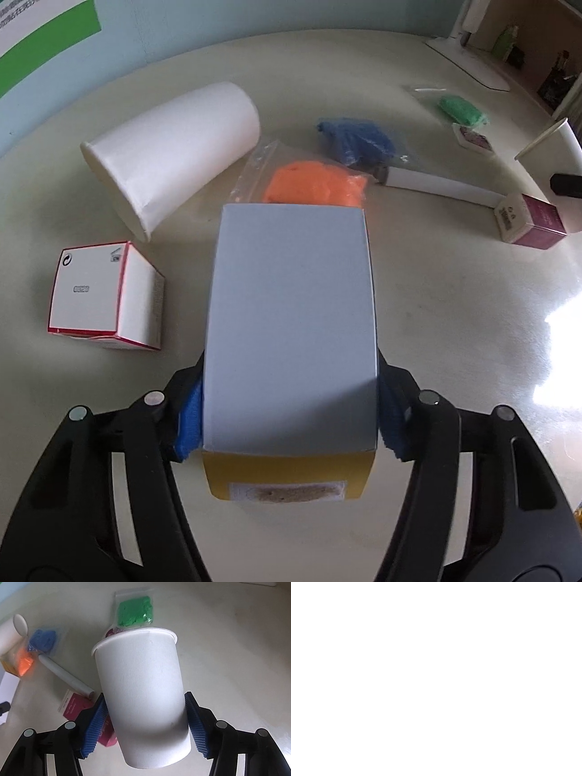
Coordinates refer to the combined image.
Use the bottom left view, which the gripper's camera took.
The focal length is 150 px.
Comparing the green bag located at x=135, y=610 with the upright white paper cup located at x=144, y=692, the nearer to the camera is the upright white paper cup.
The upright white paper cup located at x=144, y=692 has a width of 51 millimetres.
